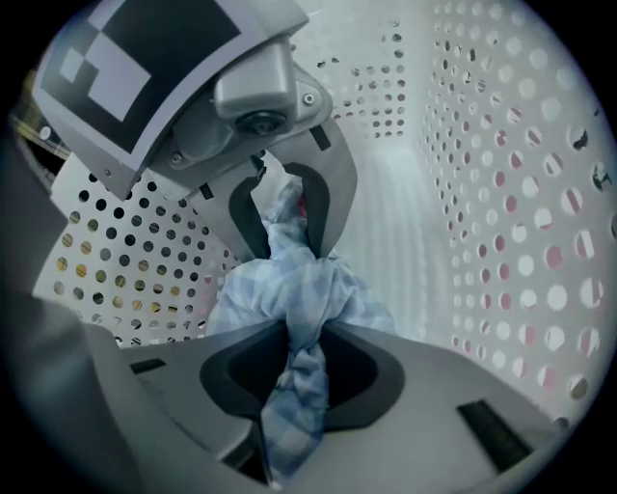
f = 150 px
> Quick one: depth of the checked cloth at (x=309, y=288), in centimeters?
Roughly 9.7 centimeters from the viewpoint.
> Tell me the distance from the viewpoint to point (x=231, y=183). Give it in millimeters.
About 66 millimeters from the camera.
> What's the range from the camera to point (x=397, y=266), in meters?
The depth is 0.182 meters.
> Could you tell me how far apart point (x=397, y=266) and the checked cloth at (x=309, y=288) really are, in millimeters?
Just about 150 millimeters.
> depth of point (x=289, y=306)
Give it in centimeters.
Depth: 9.5 centimeters.
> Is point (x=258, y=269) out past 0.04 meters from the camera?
Yes.
